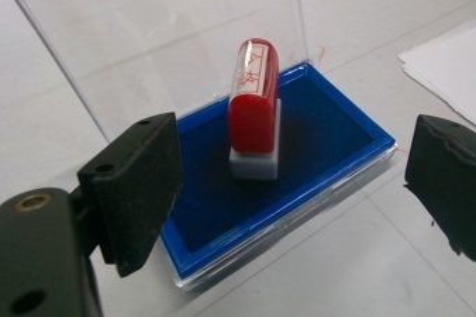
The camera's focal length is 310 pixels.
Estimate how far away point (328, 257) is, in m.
0.154
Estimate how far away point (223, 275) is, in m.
0.148
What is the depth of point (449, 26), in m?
0.263
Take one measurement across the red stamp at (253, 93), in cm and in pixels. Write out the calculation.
Physical span ≈ 6.8 cm
Edges: (251, 177), (255, 38)
Span in pixels = √((255 - 251)² + (177 - 38)²) = 139 px
